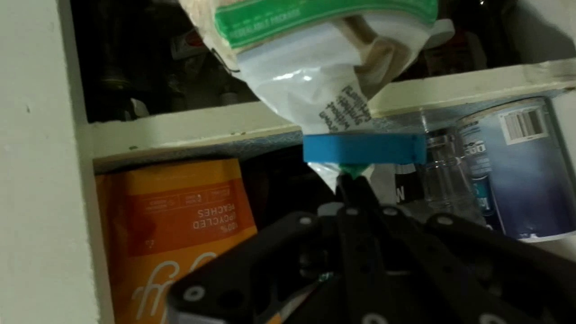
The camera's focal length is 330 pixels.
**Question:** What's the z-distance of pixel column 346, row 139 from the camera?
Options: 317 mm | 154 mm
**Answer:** 154 mm

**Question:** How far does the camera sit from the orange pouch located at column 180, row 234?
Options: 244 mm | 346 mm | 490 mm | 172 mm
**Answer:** 244 mm

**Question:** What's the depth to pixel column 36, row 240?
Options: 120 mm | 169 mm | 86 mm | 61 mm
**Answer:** 169 mm

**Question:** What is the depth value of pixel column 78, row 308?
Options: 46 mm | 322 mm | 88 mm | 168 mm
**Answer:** 168 mm

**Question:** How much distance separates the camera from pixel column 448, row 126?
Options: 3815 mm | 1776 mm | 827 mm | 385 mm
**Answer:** 385 mm

